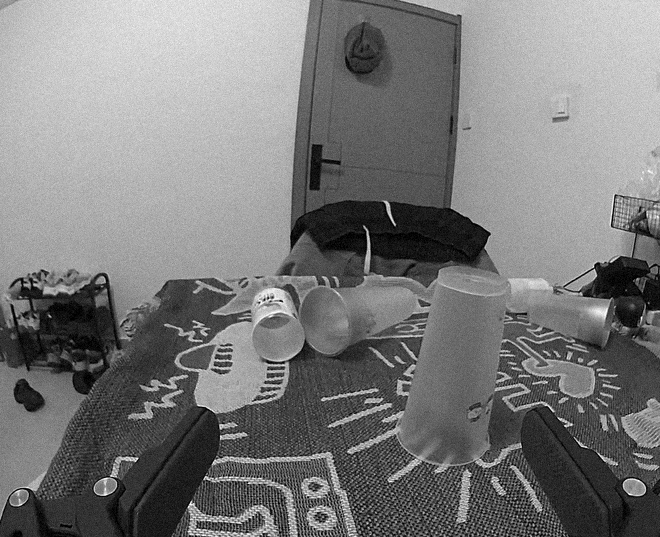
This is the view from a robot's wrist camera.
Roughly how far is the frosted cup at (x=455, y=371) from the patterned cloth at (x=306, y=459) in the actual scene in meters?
0.138
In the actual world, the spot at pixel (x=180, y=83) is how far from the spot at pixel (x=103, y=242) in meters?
0.917
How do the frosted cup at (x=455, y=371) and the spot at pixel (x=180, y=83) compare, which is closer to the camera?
frosted cup at (x=455, y=371)
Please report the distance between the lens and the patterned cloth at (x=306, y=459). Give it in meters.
0.264
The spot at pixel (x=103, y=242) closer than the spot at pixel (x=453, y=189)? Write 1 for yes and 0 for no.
1
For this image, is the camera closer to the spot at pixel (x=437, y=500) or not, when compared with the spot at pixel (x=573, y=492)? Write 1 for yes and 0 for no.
0
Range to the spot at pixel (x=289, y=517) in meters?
0.204
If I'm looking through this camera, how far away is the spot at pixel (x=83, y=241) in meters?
1.660
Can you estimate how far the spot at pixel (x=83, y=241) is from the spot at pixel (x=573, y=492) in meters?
2.152
